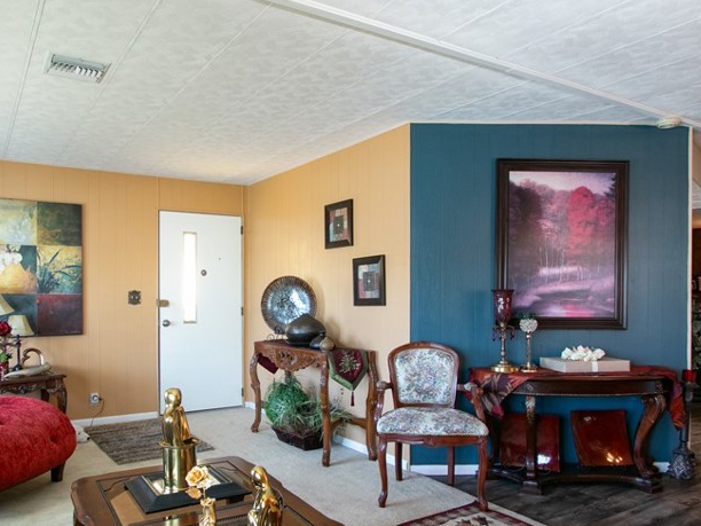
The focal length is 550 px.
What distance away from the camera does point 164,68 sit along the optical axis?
295 centimetres

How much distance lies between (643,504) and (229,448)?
2.86 metres

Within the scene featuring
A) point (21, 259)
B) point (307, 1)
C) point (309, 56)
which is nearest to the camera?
point (307, 1)

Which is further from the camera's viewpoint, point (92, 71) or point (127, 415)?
point (127, 415)

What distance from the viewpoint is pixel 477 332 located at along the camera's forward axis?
4.02 meters

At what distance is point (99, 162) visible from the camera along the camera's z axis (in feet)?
16.1

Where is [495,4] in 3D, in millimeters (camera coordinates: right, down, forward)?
(593, -1080, 2430)

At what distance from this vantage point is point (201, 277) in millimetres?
5780

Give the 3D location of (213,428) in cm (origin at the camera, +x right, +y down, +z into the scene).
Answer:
(-129, 154, 496)

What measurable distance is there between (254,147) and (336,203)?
83cm

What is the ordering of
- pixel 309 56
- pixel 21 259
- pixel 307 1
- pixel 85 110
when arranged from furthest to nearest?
pixel 21 259 → pixel 85 110 → pixel 309 56 → pixel 307 1

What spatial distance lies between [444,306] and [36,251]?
12.1 feet

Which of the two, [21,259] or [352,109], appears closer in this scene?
[352,109]

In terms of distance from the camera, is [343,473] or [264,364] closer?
[343,473]

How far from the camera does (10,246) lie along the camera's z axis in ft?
15.4

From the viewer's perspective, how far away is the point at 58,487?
10.9ft

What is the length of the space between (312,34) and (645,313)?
312 centimetres

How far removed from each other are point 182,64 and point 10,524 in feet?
8.66

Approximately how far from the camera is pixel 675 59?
3.07 meters

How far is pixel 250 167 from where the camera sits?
5332mm

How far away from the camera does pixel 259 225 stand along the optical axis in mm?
5873

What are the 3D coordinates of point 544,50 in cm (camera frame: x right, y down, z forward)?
(96, -106, 293)

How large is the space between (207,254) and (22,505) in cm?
326
